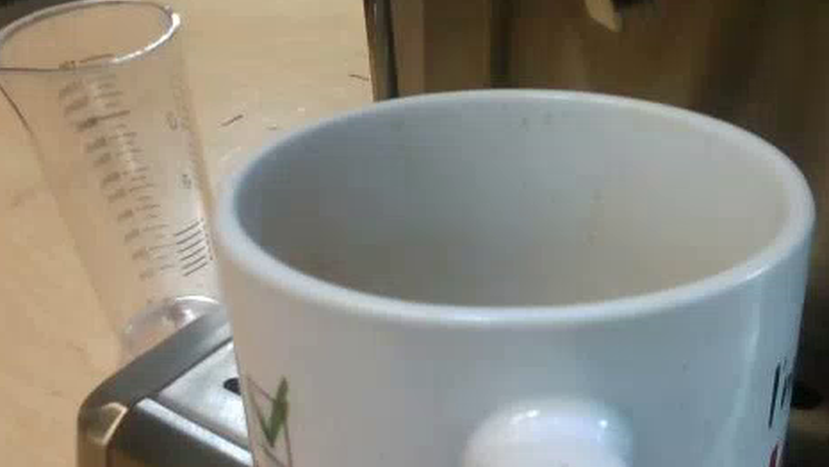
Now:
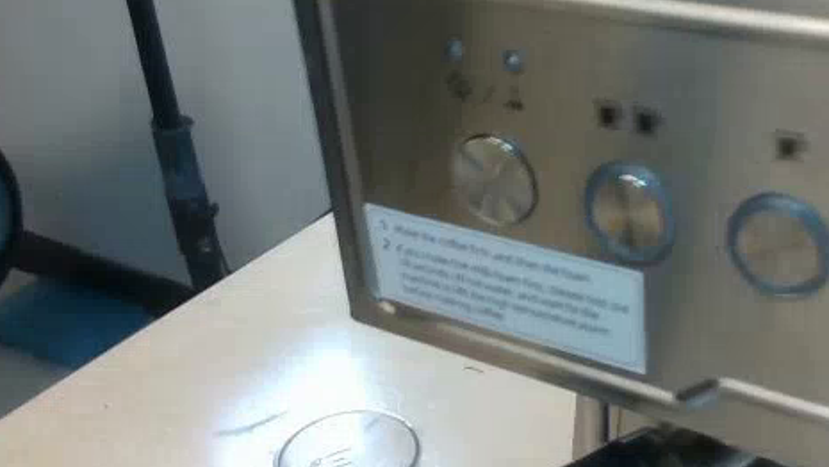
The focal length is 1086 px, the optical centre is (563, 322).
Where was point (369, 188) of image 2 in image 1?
out of view
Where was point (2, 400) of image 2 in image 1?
out of view
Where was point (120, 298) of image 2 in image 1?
hidden
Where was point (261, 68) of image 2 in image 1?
out of view
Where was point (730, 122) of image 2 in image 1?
out of view
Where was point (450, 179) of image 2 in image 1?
out of view
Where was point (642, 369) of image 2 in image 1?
out of view
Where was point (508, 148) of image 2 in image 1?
out of view
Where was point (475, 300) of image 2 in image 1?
out of view
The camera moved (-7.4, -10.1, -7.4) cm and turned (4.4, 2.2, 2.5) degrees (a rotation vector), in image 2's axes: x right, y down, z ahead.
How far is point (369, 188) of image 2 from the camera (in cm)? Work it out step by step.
In image 1: out of view, so can't triangulate
Depth by eye ~ 24.0 cm
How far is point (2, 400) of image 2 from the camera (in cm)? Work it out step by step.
In image 1: out of view, so can't triangulate
Depth by eye ~ 183.2 cm
